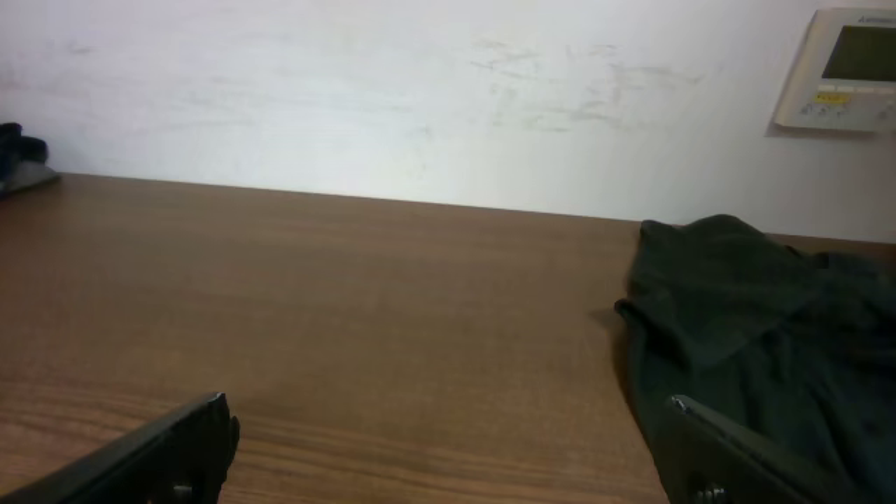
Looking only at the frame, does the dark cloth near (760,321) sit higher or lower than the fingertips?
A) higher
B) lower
A

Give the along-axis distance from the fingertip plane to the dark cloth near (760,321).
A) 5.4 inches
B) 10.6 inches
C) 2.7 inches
B

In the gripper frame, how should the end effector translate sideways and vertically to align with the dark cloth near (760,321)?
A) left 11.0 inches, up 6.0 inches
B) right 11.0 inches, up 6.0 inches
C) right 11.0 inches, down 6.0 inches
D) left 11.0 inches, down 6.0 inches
C

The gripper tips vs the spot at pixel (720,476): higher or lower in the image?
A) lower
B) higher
B

